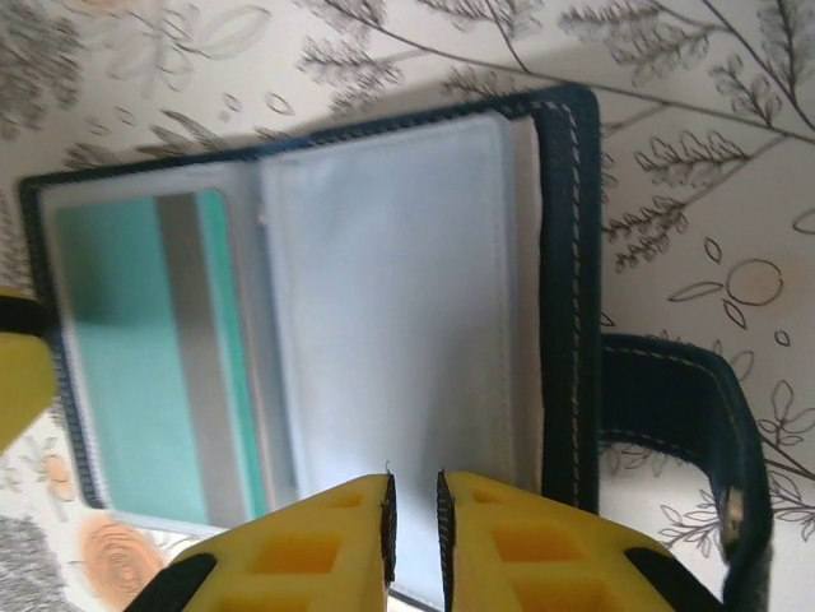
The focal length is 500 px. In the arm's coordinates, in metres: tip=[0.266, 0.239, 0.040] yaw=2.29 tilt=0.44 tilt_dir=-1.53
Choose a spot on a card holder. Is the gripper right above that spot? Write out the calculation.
Card holder: at (568, 255)
Spot straight below the gripper: (430, 475)
Offset right in the picture ≈ 0.025 m
Offset up in the picture ≈ 0.045 m
Picture right, in the arm's axes = (cos(yaw), sin(yaw)) = (cos(2.29), sin(2.29)) = (-0.659, 0.752)
Picture up, in the arm's axes = (-sin(yaw), cos(yaw)) = (-0.752, -0.659)
Move = offset right × picture right + offset up × picture up = 0.025 × (-0.659, 0.752) + 0.045 × (-0.752, -0.659) = (-0.050, -0.011) m
Target = tip + move = (0.266, 0.239) + (-0.050, -0.011) = (0.216, 0.228) m
Distance to move = √((-0.050)² + (-0.011)²) = 0.051 m
Lined up (within 0.02 m)? 0.051 ≥ 0.02, so no
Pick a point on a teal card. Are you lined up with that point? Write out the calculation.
Teal card: at (122, 357)
Spot straight below the gripper: (430, 475)
Offset right in the picture ≈ -0.085 m
Offset up in the picture ≈ 0.016 m
Picture right, in the arm's axes = (cos(yaw), sin(yaw)) = (cos(2.29), sin(2.29)) = (-0.659, 0.752)
Picture up, in the arm's axes = (-sin(yaw), cos(yaw)) = (-0.752, -0.659)
Move = offset right × picture right + offset up × picture up = -0.085 × (-0.659, 0.752) + 0.016 × (-0.752, -0.659) = (0.044, -0.074) m
Target = tip + move = (0.266, 0.239) + (0.044, -0.074) = (0.310, 0.165) m
Distance to move = √(0.044² + (-0.074)²) = 0.086 m
Lined up (within 0.02 m)? 0.086 ≥ 0.02, so no
